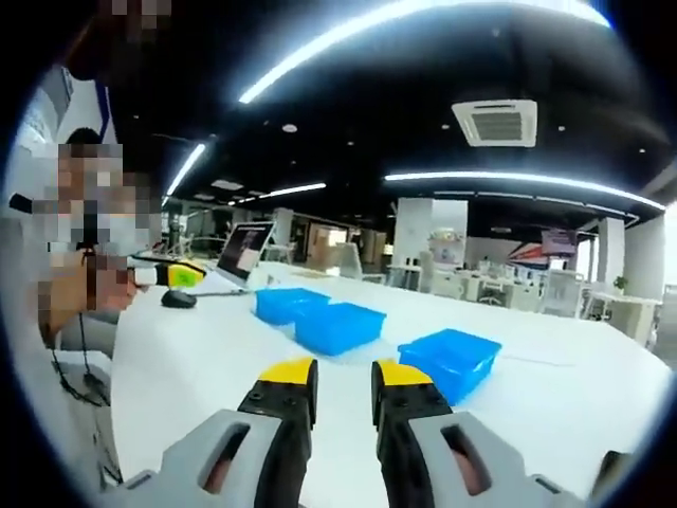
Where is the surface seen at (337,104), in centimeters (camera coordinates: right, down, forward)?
(-8.9, -185.0, 228.5)

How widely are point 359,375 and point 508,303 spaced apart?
3.077m

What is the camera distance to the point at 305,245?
486.8cm

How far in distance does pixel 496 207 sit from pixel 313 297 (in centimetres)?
543.9

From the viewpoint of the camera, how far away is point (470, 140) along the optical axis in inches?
86.28

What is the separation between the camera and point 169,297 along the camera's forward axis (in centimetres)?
40.9

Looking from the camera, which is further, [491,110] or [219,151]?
[219,151]

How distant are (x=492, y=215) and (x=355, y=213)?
3316mm

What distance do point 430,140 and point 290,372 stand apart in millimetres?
3329

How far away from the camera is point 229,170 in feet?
14.405

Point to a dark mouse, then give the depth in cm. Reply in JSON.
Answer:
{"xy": [178, 301], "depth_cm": 41.8}

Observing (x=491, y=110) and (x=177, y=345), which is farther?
(x=491, y=110)

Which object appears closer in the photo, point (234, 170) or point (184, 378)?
point (184, 378)

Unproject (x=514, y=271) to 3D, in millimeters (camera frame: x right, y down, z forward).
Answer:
(3819, 368, 3967)

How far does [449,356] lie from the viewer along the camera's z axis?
362 mm

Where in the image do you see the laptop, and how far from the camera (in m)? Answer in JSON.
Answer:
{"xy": [245, 254], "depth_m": 0.757}

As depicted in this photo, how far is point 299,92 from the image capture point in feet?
6.870

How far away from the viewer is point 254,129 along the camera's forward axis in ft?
9.732

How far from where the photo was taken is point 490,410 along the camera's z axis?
0.635ft
